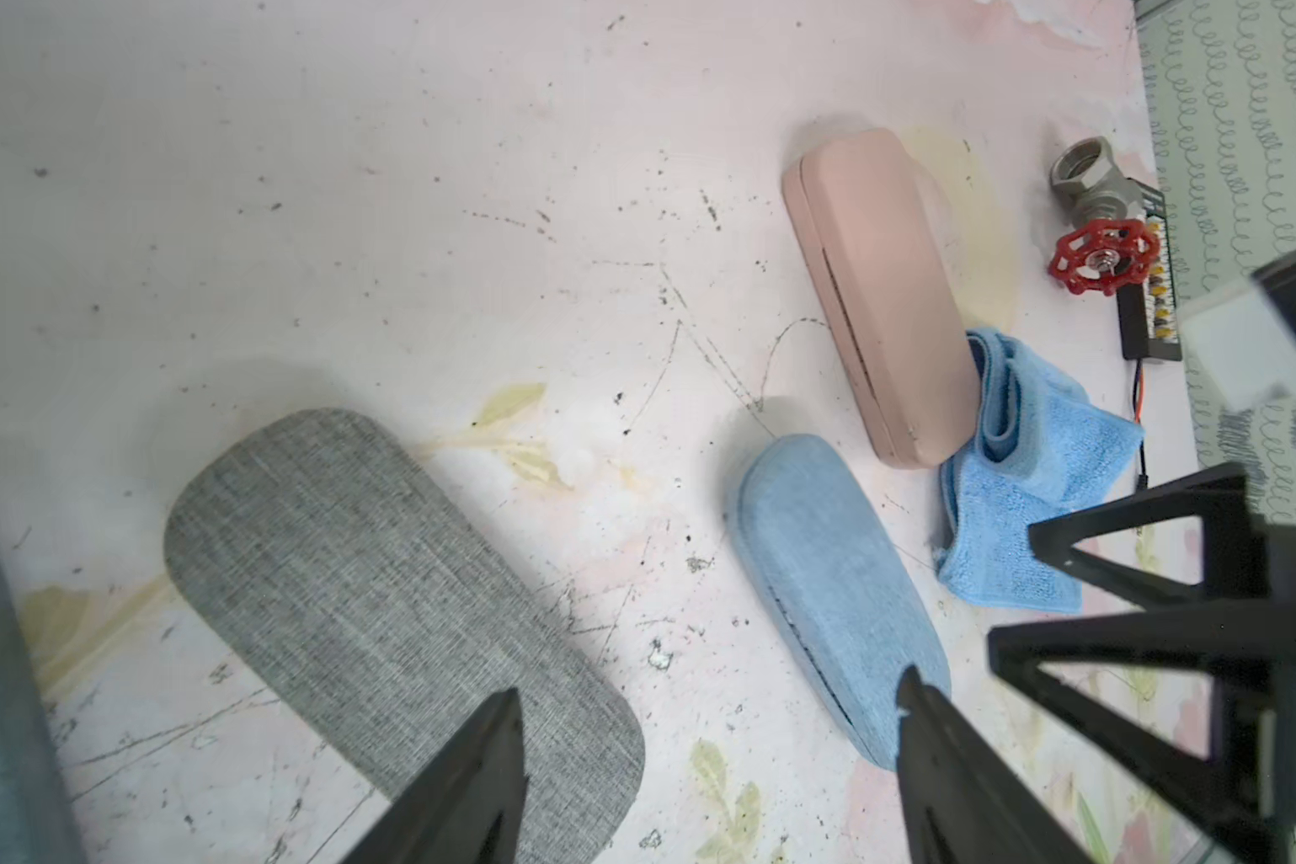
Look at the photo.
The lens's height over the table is 0.22 m.
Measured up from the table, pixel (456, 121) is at 0.00 m.
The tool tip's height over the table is 0.13 m.
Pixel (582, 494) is 0.00 m above the table.
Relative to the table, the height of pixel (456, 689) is 0.04 m.
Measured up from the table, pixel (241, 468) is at 0.03 m.
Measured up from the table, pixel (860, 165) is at 0.03 m.
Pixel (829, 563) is 0.04 m above the table.
